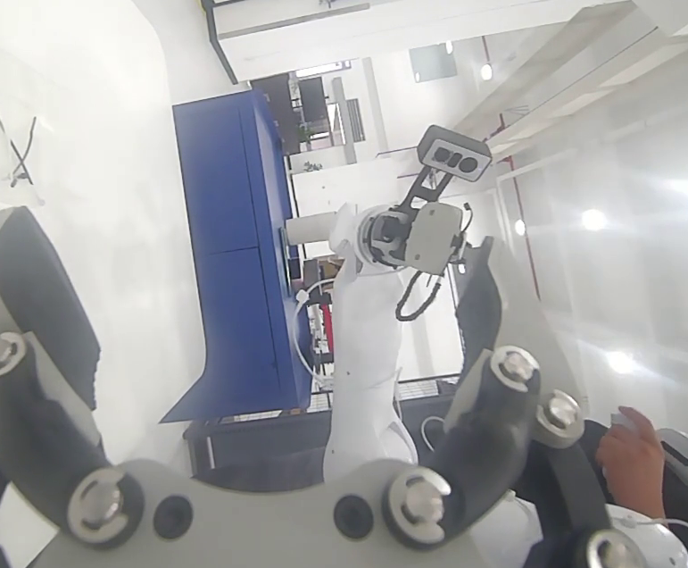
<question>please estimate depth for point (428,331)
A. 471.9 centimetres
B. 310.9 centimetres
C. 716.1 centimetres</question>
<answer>C</answer>
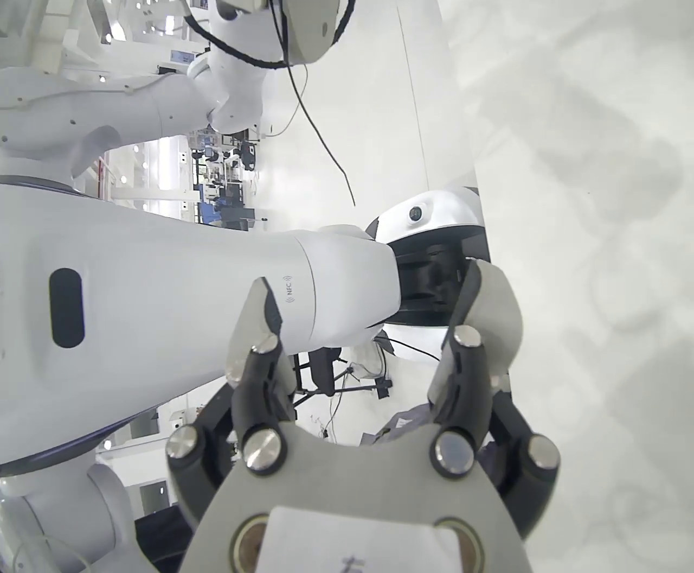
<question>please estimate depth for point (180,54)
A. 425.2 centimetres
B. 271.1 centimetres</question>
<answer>A</answer>
